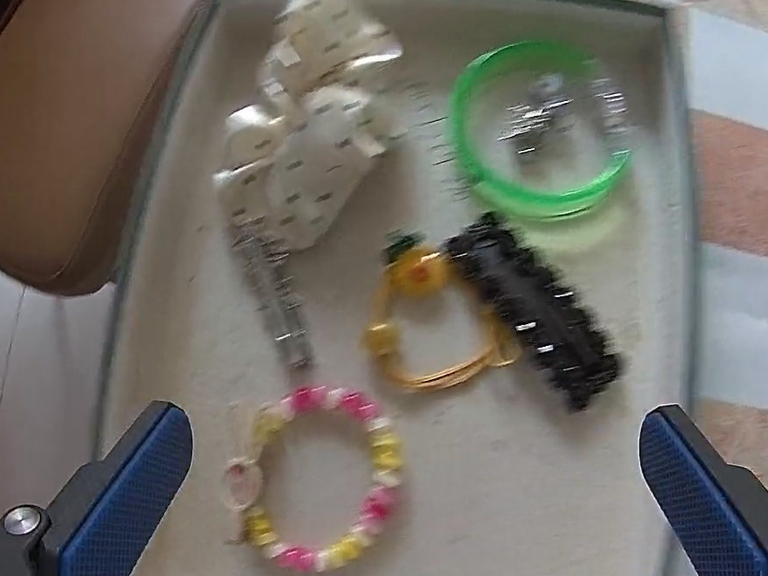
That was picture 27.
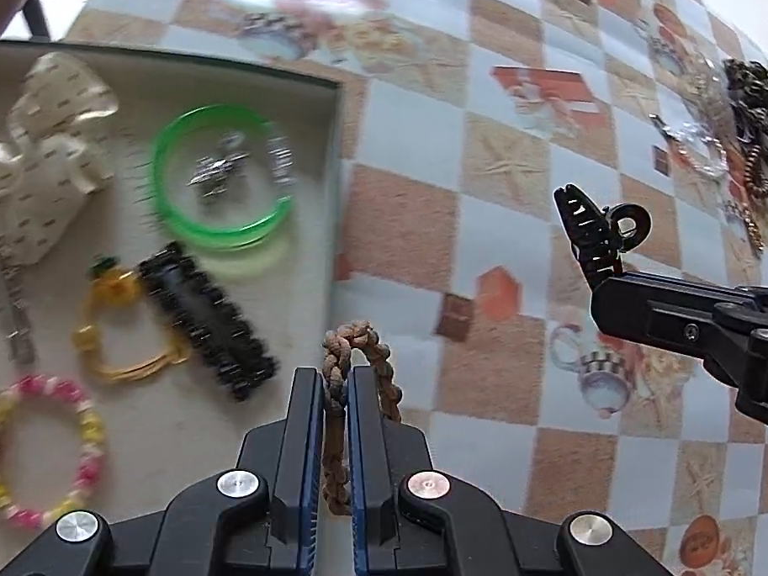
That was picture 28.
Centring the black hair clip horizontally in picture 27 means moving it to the left.
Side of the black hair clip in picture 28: left.
